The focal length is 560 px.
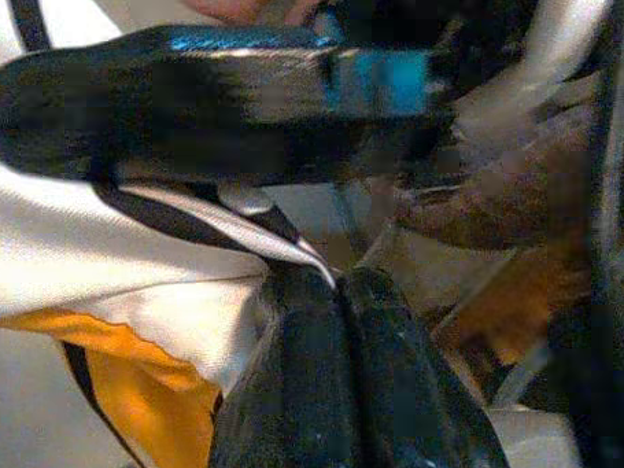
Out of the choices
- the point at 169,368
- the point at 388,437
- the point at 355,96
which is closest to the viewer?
the point at 388,437

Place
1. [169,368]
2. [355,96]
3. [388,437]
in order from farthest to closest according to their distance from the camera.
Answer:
[169,368] > [355,96] > [388,437]

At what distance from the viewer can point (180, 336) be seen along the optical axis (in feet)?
0.33

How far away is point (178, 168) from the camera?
0.285 feet

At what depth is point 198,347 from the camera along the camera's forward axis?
101mm

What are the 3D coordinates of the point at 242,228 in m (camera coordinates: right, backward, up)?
(-0.012, -0.094, 0.001)

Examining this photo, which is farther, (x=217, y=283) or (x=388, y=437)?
(x=217, y=283)

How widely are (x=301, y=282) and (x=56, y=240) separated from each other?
0.04 metres

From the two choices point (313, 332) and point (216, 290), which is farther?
point (216, 290)

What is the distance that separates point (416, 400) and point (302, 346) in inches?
0.60

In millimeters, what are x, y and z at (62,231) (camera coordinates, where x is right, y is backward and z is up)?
(-39, -87, 0)

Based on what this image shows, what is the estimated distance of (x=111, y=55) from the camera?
3.05 inches

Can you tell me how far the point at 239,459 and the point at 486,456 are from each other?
0.03 m

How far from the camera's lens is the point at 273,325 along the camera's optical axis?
0.08 m

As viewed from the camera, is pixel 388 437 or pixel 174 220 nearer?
pixel 388 437

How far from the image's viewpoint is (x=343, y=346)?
7.3 centimetres

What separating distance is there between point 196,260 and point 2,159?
0.112 ft

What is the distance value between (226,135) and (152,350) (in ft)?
0.15

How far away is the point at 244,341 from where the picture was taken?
10.2cm

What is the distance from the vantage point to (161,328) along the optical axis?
0.10 meters

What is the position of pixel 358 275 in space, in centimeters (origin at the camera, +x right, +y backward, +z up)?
(0.7, -8.9, -0.7)

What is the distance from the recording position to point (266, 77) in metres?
0.08

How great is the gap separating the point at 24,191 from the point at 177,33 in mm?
33
